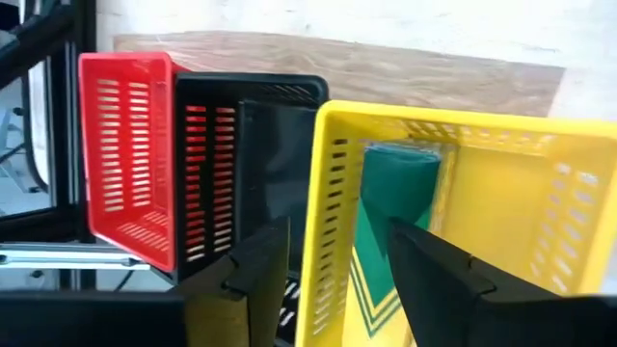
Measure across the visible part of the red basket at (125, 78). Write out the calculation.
Physical span ~ 14.9 cm
Edge pixels: (132, 53), (132, 253)
Apparent span = 253 - 53 = 200 px
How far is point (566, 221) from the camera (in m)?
0.143
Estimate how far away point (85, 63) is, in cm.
23.9
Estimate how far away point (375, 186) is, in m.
0.117
